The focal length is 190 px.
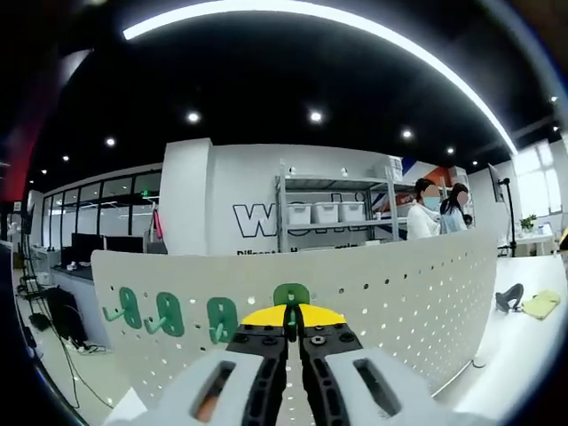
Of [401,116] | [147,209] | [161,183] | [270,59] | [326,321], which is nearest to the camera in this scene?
[326,321]

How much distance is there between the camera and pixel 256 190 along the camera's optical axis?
260.1 cm

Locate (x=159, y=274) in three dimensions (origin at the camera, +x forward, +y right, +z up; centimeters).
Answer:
(12.9, -11.3, -5.0)

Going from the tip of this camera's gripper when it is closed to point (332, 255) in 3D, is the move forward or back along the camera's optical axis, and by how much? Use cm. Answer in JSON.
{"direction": "forward", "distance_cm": 2.9}

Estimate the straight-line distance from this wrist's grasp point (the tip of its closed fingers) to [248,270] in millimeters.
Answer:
35

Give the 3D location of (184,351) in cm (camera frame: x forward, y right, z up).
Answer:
(12.3, -9.9, -12.7)

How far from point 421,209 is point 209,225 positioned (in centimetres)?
241.5

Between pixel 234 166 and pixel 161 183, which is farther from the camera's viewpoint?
pixel 234 166

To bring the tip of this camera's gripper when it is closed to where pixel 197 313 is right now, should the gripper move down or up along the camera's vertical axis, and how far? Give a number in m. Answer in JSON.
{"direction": "down", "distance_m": 0.032}

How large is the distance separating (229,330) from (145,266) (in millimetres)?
93

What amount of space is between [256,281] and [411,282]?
16.2 centimetres

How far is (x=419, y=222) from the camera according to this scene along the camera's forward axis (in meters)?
1.214

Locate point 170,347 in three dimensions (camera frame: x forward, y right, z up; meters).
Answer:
(0.121, -0.114, -0.126)

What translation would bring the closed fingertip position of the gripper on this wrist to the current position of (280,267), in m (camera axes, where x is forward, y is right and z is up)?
(0.022, -0.004, 0.010)

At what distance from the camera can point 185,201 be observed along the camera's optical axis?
7.074ft

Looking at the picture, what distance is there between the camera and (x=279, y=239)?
2.560 meters

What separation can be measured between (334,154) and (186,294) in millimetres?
3084

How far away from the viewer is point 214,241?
2.408 m

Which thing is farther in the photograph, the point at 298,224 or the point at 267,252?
the point at 267,252

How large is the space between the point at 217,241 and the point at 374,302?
2508mm

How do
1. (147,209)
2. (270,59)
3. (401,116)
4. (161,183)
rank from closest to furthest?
(270,59) → (161,183) → (401,116) → (147,209)

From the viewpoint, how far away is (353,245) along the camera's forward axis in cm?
272.1

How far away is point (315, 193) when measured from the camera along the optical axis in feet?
8.980

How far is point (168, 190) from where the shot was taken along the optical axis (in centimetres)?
212.7

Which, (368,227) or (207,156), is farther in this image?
(368,227)

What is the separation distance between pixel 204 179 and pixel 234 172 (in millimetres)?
492

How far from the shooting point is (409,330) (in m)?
0.159
